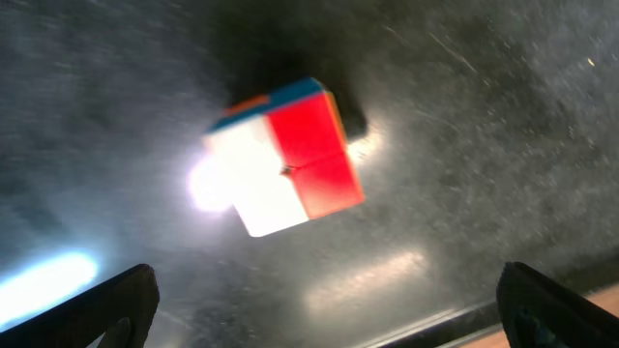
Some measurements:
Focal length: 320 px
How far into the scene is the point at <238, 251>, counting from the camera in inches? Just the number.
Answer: 7.9
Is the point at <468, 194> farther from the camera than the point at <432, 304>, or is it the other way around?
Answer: point at <432, 304>
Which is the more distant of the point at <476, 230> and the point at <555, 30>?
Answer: point at <476, 230>
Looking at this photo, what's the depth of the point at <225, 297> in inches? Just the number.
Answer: 8.4
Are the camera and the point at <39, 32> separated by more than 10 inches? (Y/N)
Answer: N
